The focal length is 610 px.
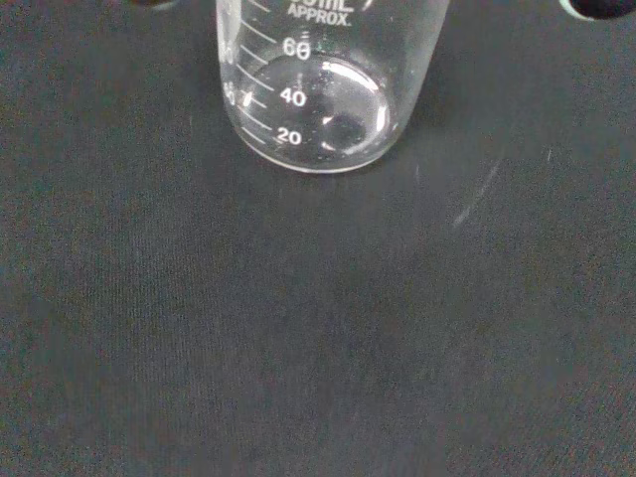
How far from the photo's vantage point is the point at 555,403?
13.4 centimetres

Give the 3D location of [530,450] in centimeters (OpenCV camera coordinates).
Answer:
(4.3, 4.4, 12.7)

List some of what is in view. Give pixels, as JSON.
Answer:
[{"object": "beaker", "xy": [318, 93]}]

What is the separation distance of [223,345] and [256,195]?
0.045 m

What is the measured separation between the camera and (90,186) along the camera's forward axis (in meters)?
0.161

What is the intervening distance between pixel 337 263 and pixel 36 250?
73 mm

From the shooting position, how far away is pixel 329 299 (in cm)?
14.5

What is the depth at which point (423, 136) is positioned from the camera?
183 millimetres

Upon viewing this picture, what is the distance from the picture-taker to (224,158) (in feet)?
0.561

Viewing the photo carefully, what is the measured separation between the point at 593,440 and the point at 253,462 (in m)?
0.071

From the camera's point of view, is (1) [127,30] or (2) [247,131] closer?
(2) [247,131]

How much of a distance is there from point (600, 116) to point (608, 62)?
32 millimetres

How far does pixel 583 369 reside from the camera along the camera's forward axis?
140mm

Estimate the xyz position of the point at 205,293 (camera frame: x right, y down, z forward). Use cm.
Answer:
(-2.7, 1.3, 14.4)

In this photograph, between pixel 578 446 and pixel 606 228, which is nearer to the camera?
pixel 578 446

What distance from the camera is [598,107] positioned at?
0.199m

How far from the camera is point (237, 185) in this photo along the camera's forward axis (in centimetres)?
16.5

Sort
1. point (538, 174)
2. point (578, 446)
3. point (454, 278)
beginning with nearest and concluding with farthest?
point (578, 446) < point (454, 278) < point (538, 174)
